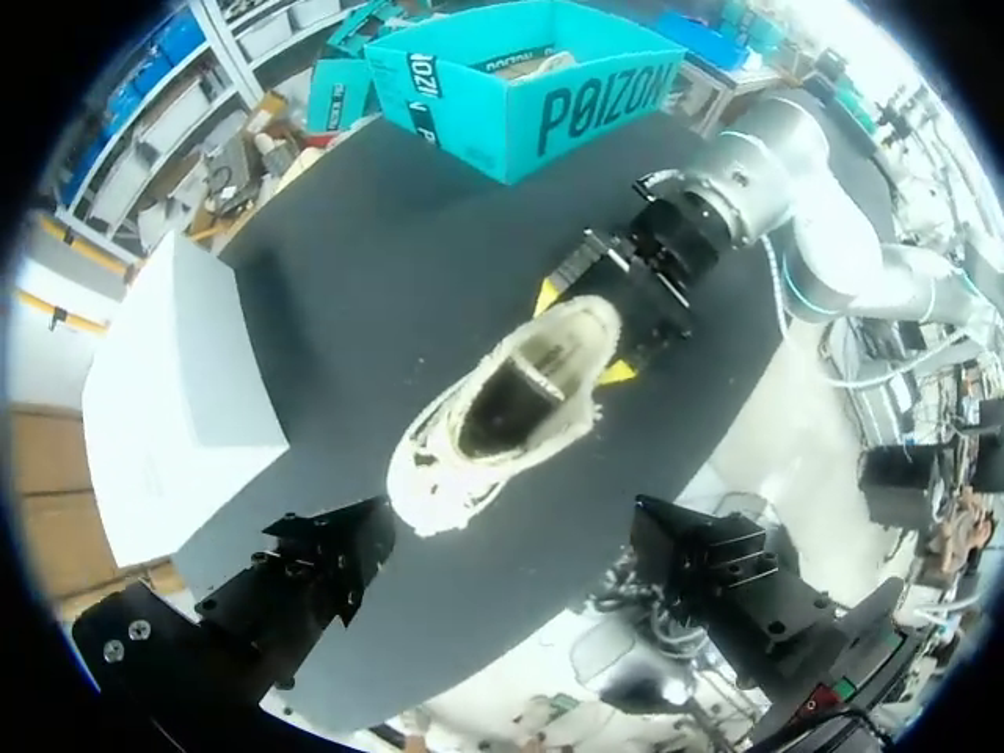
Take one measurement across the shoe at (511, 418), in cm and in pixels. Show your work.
Actual size ≈ 7.7 cm
Opposite edges: (474, 370), (544, 460)
Apparent size = √((544 − 474)² + (460 − 370)²) = 114 px
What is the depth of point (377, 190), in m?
0.352
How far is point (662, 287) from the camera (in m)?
0.256
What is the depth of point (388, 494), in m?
0.303
